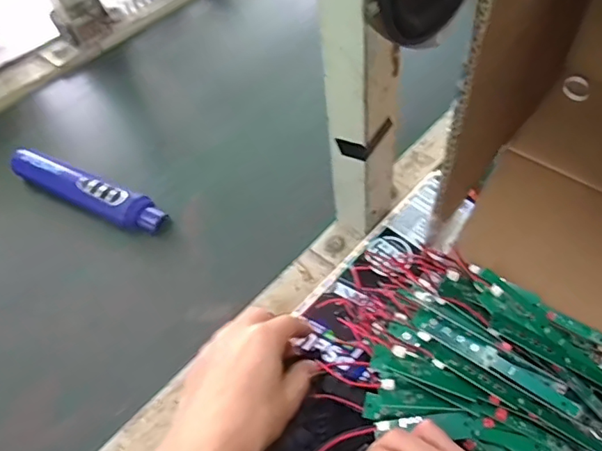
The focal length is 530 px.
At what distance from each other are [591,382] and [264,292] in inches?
11.69

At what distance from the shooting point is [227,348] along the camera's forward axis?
0.369 m

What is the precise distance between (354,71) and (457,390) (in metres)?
0.235

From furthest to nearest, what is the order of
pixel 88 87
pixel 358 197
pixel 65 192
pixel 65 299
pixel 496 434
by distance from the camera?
pixel 88 87 → pixel 65 192 → pixel 65 299 → pixel 358 197 → pixel 496 434

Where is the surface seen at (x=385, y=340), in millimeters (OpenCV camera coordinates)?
(65, 85, 382)

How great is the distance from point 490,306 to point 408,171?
0.670 feet

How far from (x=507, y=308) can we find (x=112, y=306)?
361 millimetres

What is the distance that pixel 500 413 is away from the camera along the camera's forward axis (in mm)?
354

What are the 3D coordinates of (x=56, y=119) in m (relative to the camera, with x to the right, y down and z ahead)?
(-0.286, -0.126, 0.718)

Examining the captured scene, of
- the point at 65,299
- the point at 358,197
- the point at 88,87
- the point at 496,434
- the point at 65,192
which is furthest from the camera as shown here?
the point at 88,87

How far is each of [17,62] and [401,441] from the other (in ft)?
2.118

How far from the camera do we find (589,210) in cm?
51.8

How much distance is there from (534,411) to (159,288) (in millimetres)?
361

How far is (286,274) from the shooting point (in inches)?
20.21

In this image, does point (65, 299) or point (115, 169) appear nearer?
point (65, 299)

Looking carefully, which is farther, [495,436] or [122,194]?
[122,194]

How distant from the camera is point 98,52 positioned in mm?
742

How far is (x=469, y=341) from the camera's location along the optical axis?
0.387 meters

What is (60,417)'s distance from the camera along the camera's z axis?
496mm

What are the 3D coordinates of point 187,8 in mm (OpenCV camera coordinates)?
(-149, -304, 805)

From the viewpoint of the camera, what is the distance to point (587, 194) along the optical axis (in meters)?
0.513

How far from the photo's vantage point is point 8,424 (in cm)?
48.7
